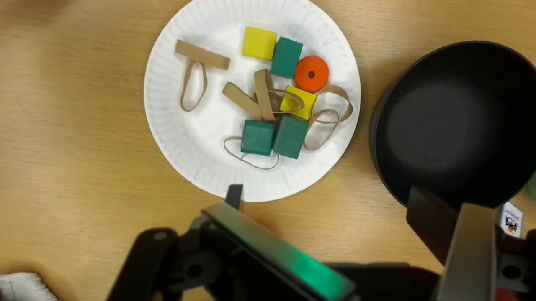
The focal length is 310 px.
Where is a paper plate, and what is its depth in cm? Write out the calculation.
Position in the image: (209, 23)
Edges: (144, 100), (360, 100)
Apparent size = 360 - 144 = 216 px
Physical size: about 22.9 cm
Depth = focal length * physical size / apparent size = 310 * 22.9 / 216 = 32.9 cm
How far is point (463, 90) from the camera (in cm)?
34.0
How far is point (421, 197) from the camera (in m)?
0.15
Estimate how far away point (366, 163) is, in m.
0.36
